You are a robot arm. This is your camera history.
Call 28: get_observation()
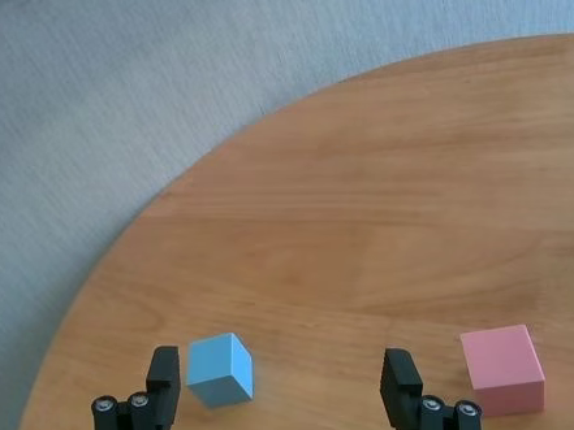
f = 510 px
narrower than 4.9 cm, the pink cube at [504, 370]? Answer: yes
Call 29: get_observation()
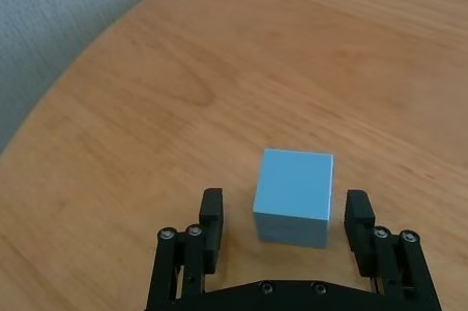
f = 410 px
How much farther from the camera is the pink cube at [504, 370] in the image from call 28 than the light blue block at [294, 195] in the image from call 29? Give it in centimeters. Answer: 7.1 cm
